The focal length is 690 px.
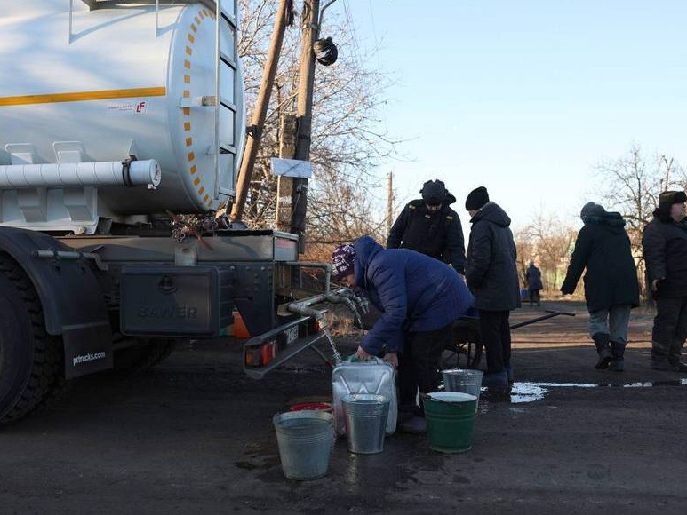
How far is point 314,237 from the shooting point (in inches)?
622

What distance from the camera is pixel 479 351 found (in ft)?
21.5

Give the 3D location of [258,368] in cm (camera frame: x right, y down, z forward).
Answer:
(-51, 66, 406)

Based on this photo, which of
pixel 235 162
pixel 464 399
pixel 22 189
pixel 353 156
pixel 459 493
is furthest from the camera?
pixel 353 156

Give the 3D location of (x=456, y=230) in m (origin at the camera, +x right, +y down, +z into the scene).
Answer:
(1.11, -0.27, 6.84)

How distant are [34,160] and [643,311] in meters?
17.9

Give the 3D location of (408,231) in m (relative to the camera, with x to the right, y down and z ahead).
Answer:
(0.65, -0.26, 6.93)

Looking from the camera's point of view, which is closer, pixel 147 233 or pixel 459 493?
pixel 459 493

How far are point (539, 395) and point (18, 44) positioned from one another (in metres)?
5.03

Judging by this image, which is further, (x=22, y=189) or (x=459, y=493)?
(x=22, y=189)

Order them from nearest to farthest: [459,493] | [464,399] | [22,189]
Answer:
[459,493]
[464,399]
[22,189]

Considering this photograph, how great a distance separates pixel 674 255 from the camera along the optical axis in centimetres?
730

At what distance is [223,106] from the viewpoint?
18.4 feet

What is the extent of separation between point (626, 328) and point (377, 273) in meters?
3.77

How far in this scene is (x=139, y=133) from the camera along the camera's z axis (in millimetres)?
4915

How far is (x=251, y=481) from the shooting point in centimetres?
365

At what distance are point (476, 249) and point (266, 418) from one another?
7.91ft

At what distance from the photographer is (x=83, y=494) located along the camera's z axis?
3.46 metres

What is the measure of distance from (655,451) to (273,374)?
3.56 m

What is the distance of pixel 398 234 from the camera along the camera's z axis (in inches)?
280

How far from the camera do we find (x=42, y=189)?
512 cm

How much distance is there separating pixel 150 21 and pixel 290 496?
3.59 m
